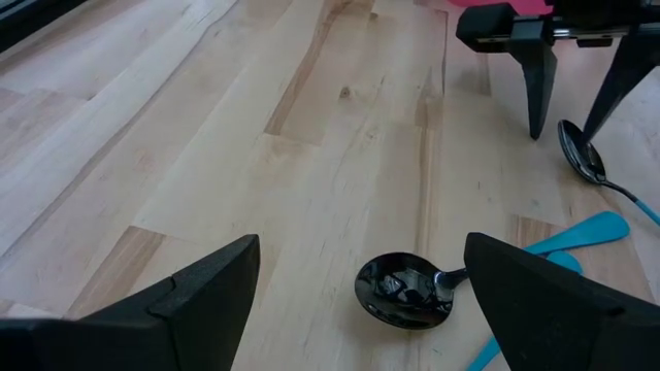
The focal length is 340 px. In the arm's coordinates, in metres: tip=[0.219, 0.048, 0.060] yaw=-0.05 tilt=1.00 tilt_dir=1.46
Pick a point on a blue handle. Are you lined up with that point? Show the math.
Blue handle: pixel (640, 204)
Spot straight below the gripper: (339, 316)
Error right in the picture ≈ 0.211 m
Error up in the picture ≈ 0.080 m
Picture right, in the arm's axes = (cos(yaw), sin(yaw)) = (cos(-0.05), sin(-0.05)) = (0.999, -0.050)
Picture up, in the arm's axes = (-sin(yaw), cos(yaw)) = (0.050, 0.999)
Move = error right × picture right + error up × picture up = 0.211 × (0.999, -0.050) + 0.080 × (0.050, 0.999) = (0.215, 0.069) m
Goal = tip + move = (0.219, 0.048) + (0.215, 0.069) = (0.434, 0.117) m
Distance to move = √(0.215² + 0.069²) = 0.226 m
Lined up (within 0.02 m)? 0.226 ≥ 0.02, so no
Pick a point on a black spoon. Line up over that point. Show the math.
Black spoon: pixel (583, 158)
Spot straight below the gripper: (339, 316)
Error right in the picture ≈ 0.181 m
Error up in the picture ≈ 0.115 m
Picture right, in the arm's axes = (cos(yaw), sin(yaw)) = (cos(-0.05), sin(-0.05)) = (0.999, -0.050)
Picture up, in the arm's axes = (-sin(yaw), cos(yaw)) = (0.050, 0.999)
Move = error right × picture right + error up × picture up = 0.181 × (0.999, -0.050) + 0.115 × (0.050, 0.999) = (0.187, 0.106) m
Goal = tip + move = (0.219, 0.048) + (0.187, 0.106) = (0.406, 0.154) m
Distance to move = √(0.187² + 0.106²) = 0.215 m
Lined up already (within 0.02 m)? 0.215 ≥ 0.02, so no
